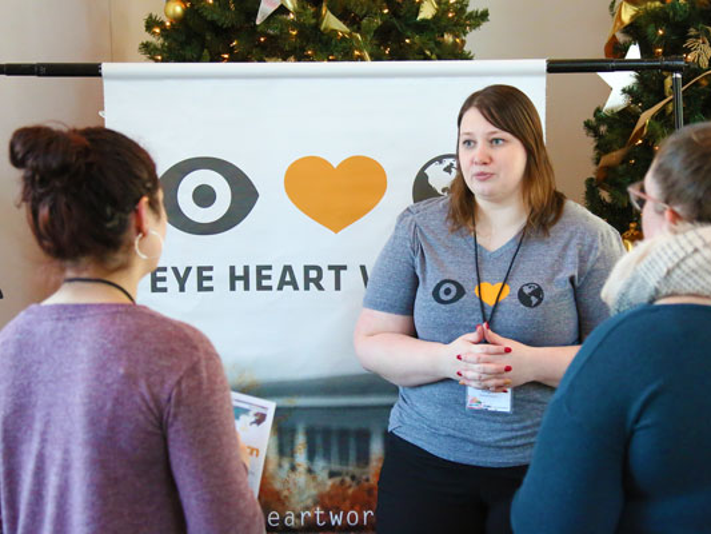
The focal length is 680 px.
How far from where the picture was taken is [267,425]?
2.06m

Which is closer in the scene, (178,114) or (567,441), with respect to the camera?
(567,441)

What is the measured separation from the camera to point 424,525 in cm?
154

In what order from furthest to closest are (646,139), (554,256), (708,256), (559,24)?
(559,24) > (646,139) > (554,256) > (708,256)

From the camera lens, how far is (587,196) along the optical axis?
276 centimetres

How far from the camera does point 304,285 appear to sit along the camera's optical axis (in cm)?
210

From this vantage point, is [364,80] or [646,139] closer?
[364,80]

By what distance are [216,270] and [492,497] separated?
1058mm

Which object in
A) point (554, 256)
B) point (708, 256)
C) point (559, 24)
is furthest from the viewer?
point (559, 24)

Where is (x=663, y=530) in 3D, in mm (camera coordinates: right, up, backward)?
(386, -330, -853)

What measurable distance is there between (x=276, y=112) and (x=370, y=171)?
1.10ft

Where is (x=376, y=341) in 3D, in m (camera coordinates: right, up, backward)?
(0.05, -0.18, -1.70)

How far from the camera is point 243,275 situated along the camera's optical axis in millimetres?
2091

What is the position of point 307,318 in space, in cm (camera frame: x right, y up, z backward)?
(-15, -16, -211)

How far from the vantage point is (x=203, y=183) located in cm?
209

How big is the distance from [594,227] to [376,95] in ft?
2.69

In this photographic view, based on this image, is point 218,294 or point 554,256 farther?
point 218,294

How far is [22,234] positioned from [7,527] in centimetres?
181

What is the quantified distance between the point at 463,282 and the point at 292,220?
699 millimetres

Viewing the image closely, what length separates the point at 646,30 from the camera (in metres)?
2.48

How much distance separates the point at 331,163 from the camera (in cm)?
210

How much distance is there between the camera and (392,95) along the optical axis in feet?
6.85

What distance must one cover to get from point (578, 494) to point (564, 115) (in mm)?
2799
